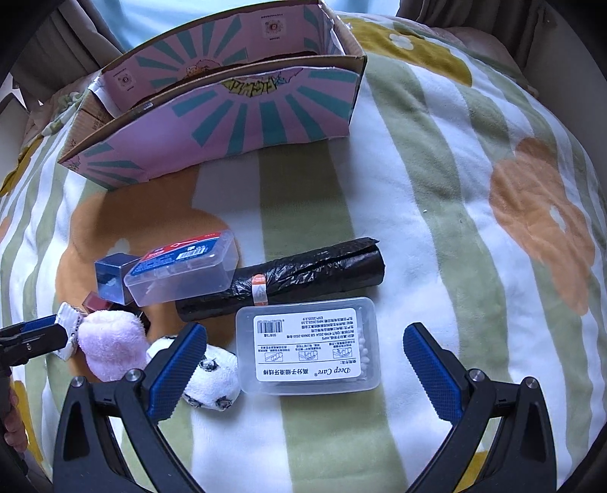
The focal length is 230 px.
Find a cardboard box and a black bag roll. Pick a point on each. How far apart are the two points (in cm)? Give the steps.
Cardboard box: at (237, 81), depth ~ 12.3 cm
Black bag roll: at (348, 266), depth ~ 14.3 cm
Difference across the image ~ 14.8 cm
Depth difference = 14.3 - 12.3 = 2.0 cm
Distance = sqrt(difference across the image**2 + depth difference**2) = sqrt(14.8**2 + 2.0**2) = 14.9 cm
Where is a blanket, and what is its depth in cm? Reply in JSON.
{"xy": [479, 197], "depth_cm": 19.8}
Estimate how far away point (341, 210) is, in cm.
18.2
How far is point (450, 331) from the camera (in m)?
0.14
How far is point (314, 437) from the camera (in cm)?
11.8
